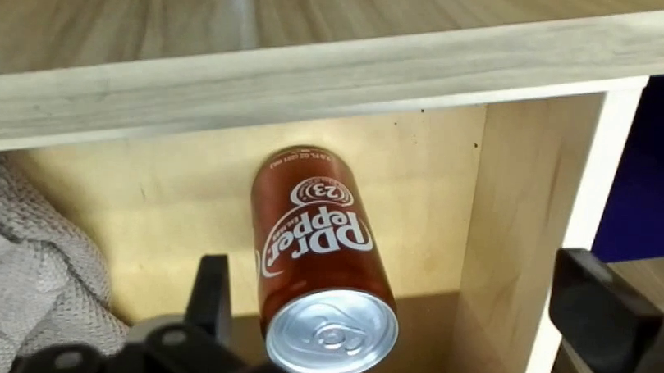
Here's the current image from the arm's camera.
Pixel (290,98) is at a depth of 17.7cm.
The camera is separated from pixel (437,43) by 17.7cm.
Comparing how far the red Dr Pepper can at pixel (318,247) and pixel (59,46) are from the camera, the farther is the red Dr Pepper can at pixel (318,247).
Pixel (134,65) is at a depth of 16.5cm.
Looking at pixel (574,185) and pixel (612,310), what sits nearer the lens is pixel (612,310).
